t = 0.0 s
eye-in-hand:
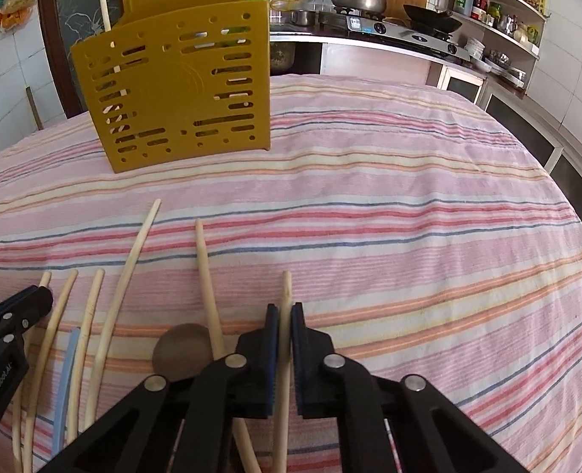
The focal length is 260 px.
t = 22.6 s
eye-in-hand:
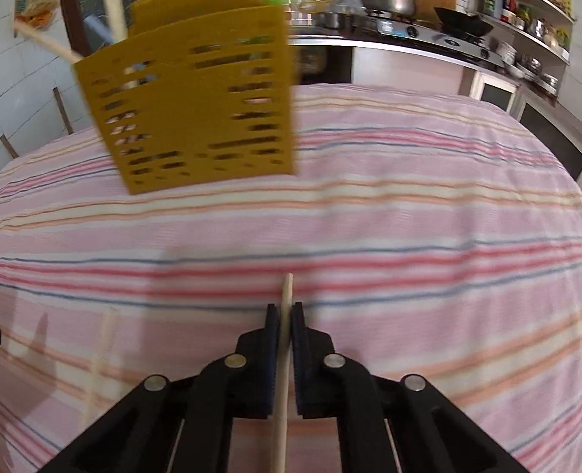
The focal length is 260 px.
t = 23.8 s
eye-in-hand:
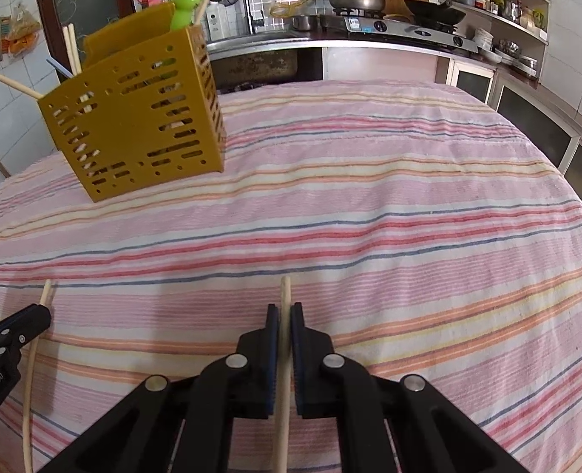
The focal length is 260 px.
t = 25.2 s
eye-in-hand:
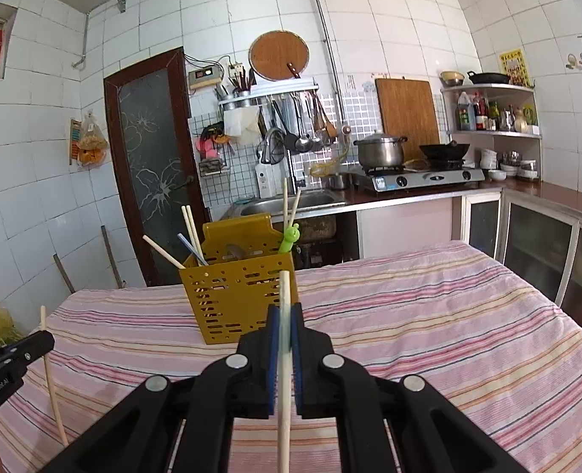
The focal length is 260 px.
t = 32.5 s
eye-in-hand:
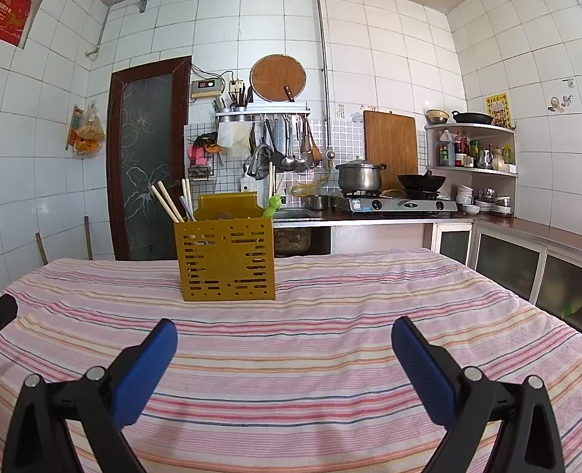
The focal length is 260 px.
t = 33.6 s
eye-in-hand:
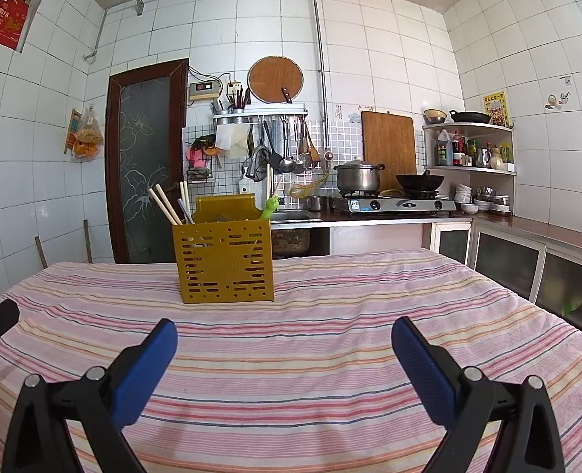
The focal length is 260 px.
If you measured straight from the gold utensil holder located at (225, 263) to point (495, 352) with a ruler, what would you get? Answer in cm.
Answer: around 39.0 cm
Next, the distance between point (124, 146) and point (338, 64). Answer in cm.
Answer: around 164.3 cm
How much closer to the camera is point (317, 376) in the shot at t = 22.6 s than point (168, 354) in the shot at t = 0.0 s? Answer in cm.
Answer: 4.0 cm
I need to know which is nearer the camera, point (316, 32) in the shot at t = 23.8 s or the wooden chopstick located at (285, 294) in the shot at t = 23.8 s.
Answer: the wooden chopstick located at (285, 294) in the shot at t = 23.8 s
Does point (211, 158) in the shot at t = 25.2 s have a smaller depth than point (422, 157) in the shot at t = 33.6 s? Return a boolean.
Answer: true
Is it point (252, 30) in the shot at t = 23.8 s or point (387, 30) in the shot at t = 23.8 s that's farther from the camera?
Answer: point (252, 30) in the shot at t = 23.8 s
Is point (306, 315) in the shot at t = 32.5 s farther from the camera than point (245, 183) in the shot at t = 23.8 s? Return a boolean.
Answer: true
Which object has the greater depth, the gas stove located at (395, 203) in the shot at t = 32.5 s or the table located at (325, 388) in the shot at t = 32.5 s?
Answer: the gas stove
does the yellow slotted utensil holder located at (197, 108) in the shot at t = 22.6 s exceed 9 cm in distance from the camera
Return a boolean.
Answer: true
